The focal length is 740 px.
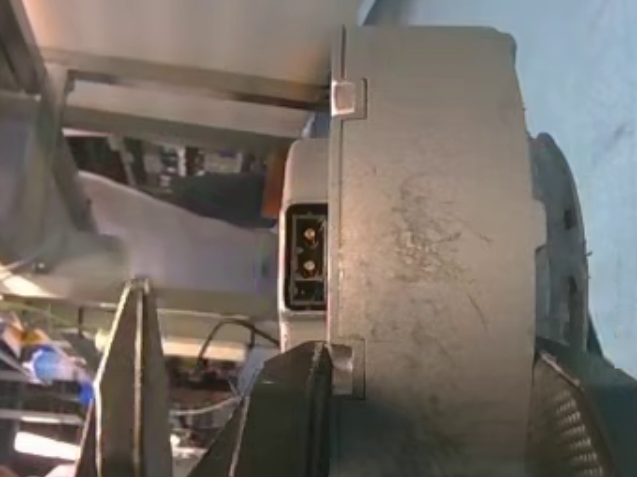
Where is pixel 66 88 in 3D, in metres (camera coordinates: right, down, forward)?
(-0.310, -0.183, 0.932)

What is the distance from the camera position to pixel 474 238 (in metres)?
0.092

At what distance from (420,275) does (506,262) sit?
11mm

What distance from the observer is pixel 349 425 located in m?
0.092

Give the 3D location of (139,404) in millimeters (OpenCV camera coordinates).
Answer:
(-26, 24, 108)

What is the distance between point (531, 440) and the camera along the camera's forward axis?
0.294ft

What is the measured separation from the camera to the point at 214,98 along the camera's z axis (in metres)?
0.996

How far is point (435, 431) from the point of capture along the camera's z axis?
92 mm

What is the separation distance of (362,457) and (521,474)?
2.0 centimetres

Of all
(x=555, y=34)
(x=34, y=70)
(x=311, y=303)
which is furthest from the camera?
(x=34, y=70)

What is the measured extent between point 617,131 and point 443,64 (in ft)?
0.644

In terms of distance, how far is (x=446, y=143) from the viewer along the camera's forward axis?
9.8cm

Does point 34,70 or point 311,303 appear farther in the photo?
point 34,70

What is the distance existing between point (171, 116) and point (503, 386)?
95.3 cm

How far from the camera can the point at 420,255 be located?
9.2 cm

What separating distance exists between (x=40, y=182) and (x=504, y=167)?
2.935 ft

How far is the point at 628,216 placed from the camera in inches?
10.26

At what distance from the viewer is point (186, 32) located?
0.925 meters

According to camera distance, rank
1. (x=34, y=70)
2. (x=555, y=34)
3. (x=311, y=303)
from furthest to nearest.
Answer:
(x=34, y=70) → (x=555, y=34) → (x=311, y=303)

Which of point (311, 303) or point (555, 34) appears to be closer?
point (311, 303)

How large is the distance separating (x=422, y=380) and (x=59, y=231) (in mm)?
931

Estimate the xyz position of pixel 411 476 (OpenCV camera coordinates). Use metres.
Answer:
(0.012, 0.031, 0.095)
